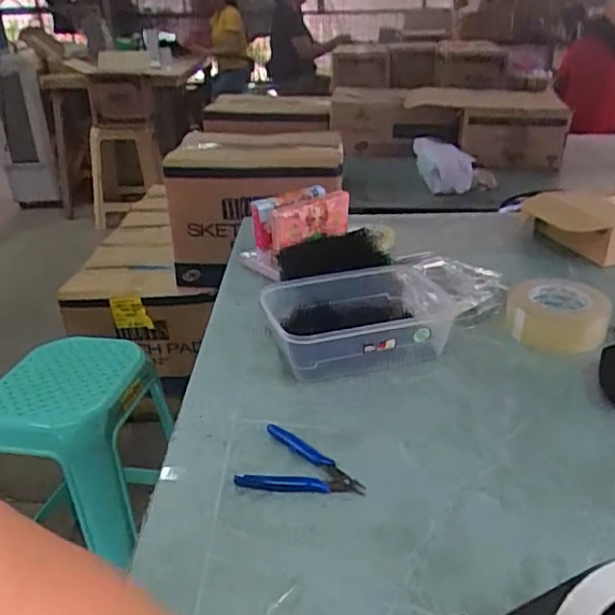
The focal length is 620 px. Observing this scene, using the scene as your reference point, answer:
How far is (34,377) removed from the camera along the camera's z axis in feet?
4.28

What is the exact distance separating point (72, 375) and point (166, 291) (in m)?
0.74

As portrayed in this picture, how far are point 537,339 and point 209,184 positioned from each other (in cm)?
118.9

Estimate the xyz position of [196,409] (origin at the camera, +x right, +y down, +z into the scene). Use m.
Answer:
(-0.134, 0.122, 0.742)

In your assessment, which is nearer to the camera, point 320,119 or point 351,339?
point 351,339

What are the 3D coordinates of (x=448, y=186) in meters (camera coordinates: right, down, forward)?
(0.437, -0.374, 1.906)

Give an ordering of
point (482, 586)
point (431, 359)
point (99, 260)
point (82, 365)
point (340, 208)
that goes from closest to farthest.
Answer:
point (482, 586)
point (431, 359)
point (340, 208)
point (82, 365)
point (99, 260)

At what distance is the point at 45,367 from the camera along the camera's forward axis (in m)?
1.32

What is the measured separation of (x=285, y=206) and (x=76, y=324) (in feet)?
3.91

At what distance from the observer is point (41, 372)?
1.31 m

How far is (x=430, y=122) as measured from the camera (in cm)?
233.1

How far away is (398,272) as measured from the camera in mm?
939

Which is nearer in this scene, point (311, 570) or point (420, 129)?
point (311, 570)

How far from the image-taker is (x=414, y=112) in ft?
7.53

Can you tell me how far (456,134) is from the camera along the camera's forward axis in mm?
2424

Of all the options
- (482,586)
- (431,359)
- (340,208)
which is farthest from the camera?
(340,208)

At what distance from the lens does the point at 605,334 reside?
82.9 centimetres

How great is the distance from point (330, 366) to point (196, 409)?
17.2cm

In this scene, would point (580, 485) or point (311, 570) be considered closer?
point (311, 570)

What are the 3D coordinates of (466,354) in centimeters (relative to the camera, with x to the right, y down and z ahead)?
(21.5, 6.3, 83.4)

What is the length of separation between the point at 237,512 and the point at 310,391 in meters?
0.20

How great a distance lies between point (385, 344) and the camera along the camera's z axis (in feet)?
2.51

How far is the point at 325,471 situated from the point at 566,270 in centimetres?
69.4
